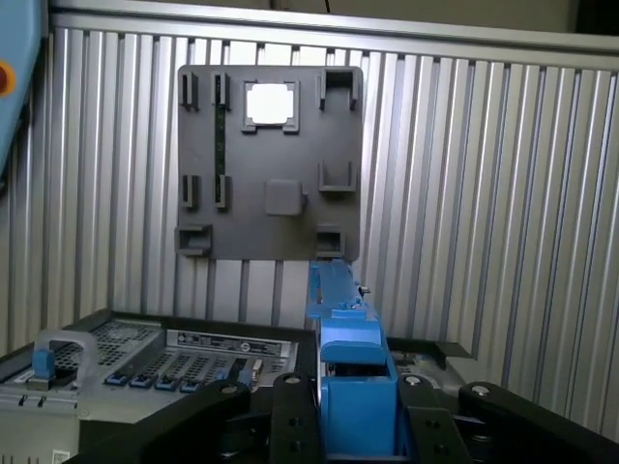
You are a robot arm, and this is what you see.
1. Looking at this photo, is the blue bracket at 350,372 or the grey fixture plate at 262,223 farther from where the picture was taken?
That would be the grey fixture plate.
2. Let me know the depth of the spot at pixel 404,232.
I'd say 43.8 cm.
3. Looking at this photo, what's the depth of the small square silver chip at 270,101?
41.5 cm, roughly.
4. How far into the scene is the spot at pixel 111,361, counting from the camera?
It's roughly 34.4 cm from the lens.
5. Distance of the spot at pixel 432,119 from the lens?
44.1 cm from the camera.
6. Distance of the spot at pixel 69,271 from the lens?
Estimated at 44.0 cm.
